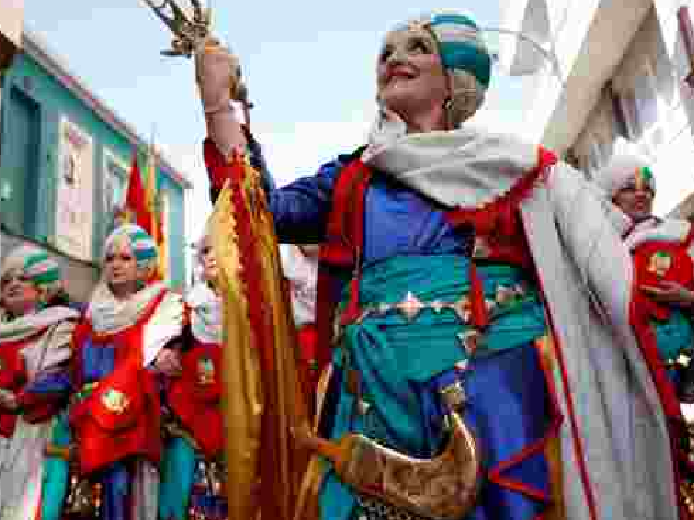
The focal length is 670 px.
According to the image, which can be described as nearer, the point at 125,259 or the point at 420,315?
the point at 420,315

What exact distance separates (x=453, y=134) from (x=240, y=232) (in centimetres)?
60

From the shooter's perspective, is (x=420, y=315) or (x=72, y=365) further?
(x=72, y=365)

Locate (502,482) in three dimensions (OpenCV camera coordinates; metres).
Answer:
(0.31, 0.44, 1.38)

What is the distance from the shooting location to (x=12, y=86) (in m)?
12.3

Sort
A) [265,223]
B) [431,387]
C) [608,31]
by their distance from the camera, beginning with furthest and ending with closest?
[608,31], [265,223], [431,387]

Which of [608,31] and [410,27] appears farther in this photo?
[608,31]

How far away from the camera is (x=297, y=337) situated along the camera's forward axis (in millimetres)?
1816

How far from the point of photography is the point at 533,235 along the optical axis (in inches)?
63.6

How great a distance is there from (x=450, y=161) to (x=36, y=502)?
287 centimetres

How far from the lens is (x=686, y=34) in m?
9.00

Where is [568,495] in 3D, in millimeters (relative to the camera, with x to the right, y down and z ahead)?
(449, 472, 1396)

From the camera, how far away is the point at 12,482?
3.44m

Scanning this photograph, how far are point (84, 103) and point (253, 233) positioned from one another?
1487 cm

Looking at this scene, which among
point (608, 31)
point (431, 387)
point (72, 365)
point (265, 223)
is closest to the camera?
point (431, 387)

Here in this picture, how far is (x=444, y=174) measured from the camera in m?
1.68

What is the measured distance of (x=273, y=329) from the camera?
1732 millimetres

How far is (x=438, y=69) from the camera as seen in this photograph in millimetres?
1836

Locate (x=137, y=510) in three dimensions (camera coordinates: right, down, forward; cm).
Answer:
(-103, 123, 339)

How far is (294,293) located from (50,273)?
1511mm

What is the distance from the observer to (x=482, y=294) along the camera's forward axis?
157 cm

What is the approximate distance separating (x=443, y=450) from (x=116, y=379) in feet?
7.92

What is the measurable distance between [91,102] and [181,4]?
14.6 m
